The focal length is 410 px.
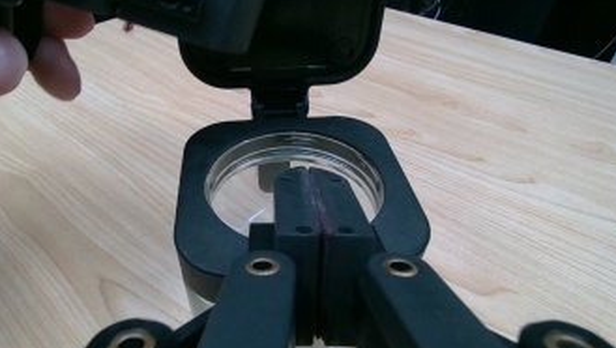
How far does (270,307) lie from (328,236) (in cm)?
2.1

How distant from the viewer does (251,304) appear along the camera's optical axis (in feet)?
0.20

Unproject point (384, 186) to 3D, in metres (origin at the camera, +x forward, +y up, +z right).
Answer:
(0.114, -0.003, 0.021)

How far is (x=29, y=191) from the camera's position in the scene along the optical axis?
9.22 inches

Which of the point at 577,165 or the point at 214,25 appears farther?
the point at 577,165

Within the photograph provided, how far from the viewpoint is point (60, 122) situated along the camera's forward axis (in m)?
0.29

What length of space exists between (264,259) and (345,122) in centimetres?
9.2

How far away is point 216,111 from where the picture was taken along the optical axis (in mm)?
317

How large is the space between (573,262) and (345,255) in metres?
0.19

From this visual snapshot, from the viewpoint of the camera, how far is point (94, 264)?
19.7cm

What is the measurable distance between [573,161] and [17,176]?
1.204 feet

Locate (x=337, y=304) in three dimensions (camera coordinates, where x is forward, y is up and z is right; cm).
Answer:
(7.9, -2.5, 0.6)

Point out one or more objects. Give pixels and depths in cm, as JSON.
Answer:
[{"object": "collar", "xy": [199, 197], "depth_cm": 11.2}]

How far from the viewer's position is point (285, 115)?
0.543 feet

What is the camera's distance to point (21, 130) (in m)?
0.28

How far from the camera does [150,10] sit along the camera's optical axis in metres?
0.11

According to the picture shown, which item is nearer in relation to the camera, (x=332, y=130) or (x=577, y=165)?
(x=332, y=130)

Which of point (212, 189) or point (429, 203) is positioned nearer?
point (212, 189)
